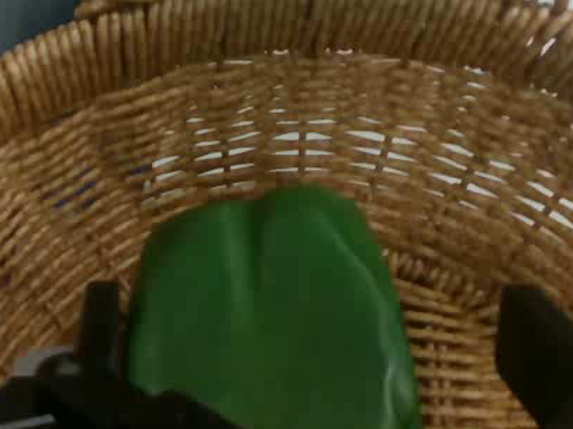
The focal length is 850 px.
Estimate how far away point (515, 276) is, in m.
0.221
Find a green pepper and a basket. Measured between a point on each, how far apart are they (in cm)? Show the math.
Green pepper: pixel (268, 317), depth ≈ 17.2 cm
Basket: pixel (446, 104), depth ≈ 20.9 cm
Gap in the image plane ≈ 6.6 cm
Depth gap = 20.9 - 17.2 = 3.7 cm
Straight-line distance = sqrt(gap in the image plane^2 + depth gap^2) = sqrt(6.6^2 + 3.7^2) = 7.6 cm
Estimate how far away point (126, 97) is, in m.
0.215
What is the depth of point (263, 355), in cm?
16.8
